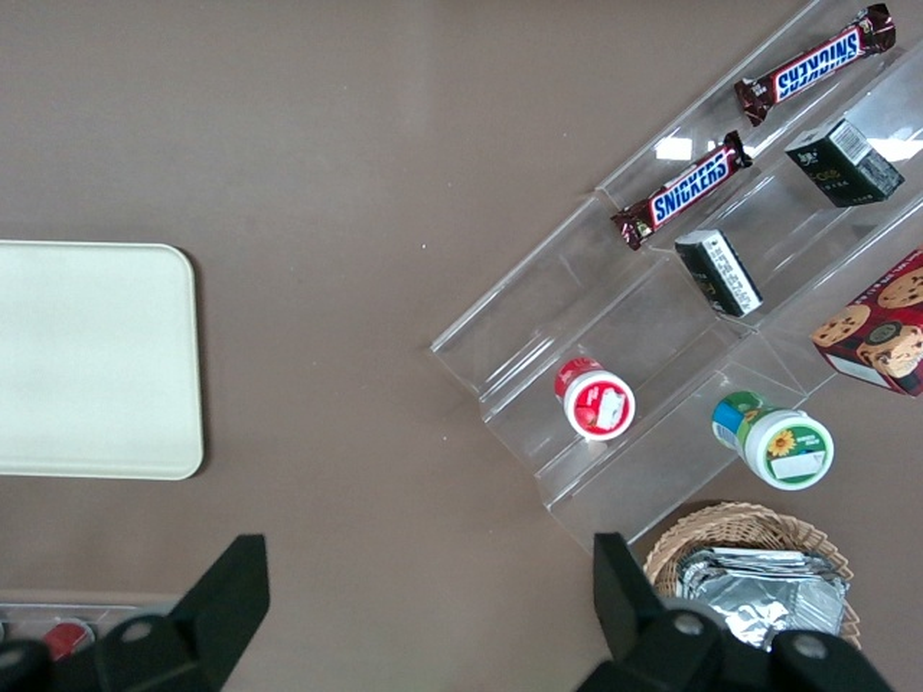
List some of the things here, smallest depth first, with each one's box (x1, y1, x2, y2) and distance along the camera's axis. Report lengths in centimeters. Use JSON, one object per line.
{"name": "small black box", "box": [675, 229, 761, 317], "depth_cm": 43.3}
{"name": "chocolate candy bar", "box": [611, 131, 751, 249], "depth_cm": 51.7}
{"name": "clear acrylic display rack", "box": [431, 0, 923, 548], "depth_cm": 59.8}
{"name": "round wicker basket", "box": [643, 503, 860, 649], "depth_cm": 61.6}

